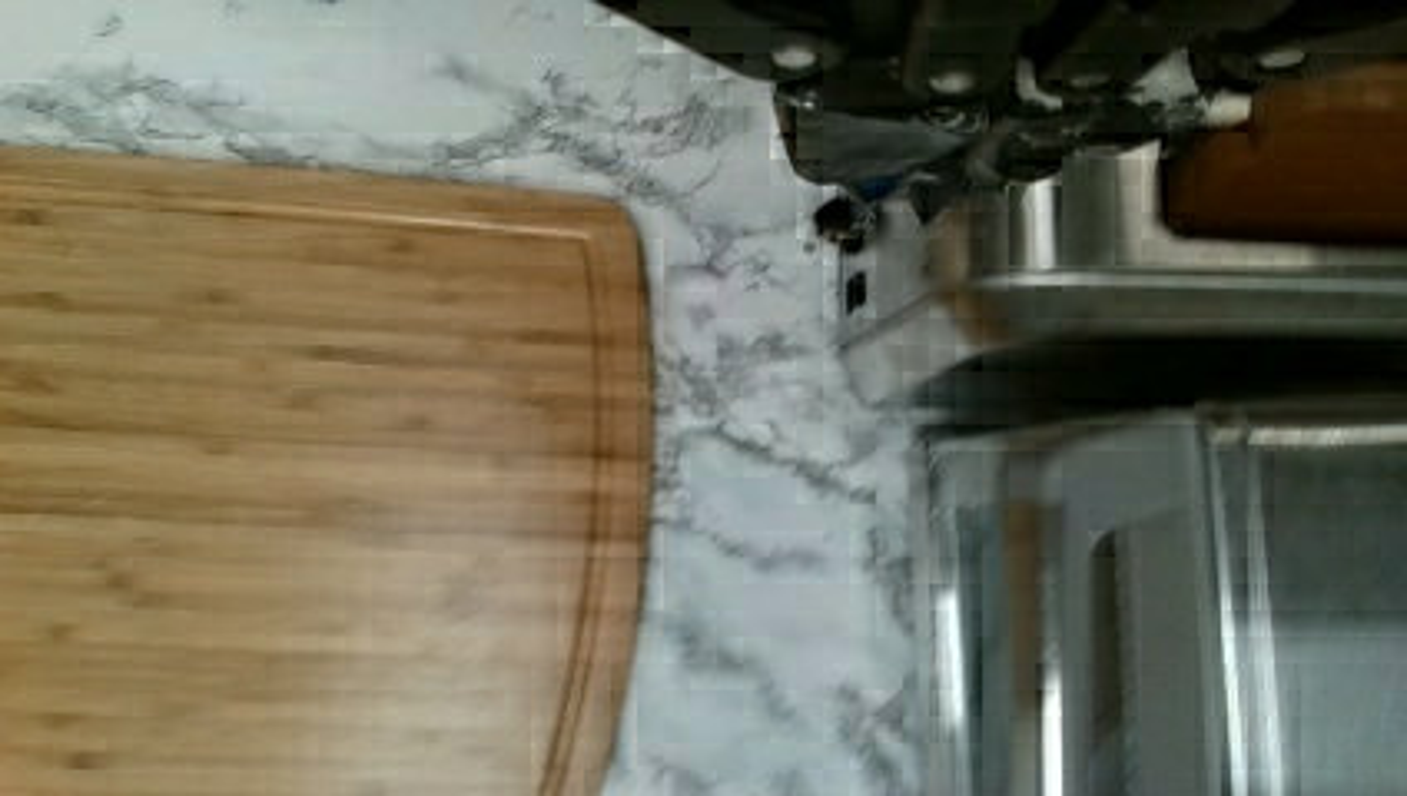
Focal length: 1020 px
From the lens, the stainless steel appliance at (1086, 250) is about 13.0 inches away.
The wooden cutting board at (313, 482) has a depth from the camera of 17.6 inches.
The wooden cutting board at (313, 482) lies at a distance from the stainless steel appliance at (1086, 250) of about 12.9 inches.
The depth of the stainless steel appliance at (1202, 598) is 11.6 inches.
